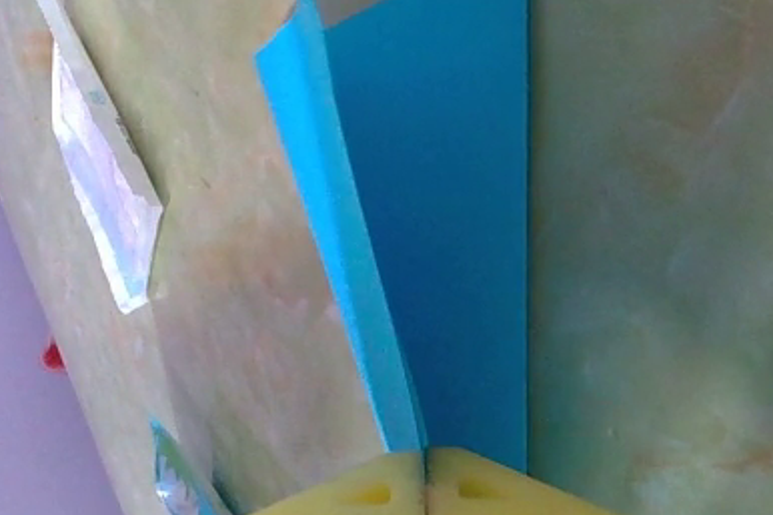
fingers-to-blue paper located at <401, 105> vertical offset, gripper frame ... 3.6 cm up
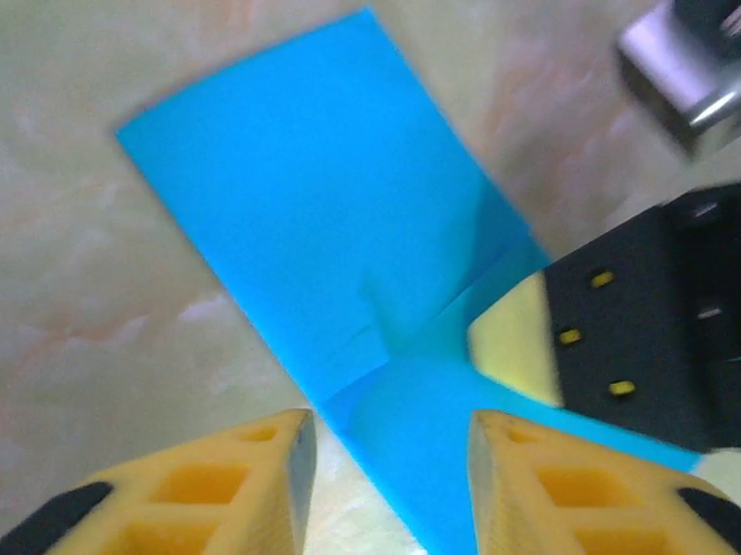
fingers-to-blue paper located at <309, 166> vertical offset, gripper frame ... 1.3 cm up
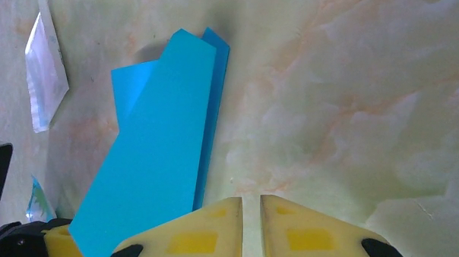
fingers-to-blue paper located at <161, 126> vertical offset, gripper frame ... 0.8 cm up
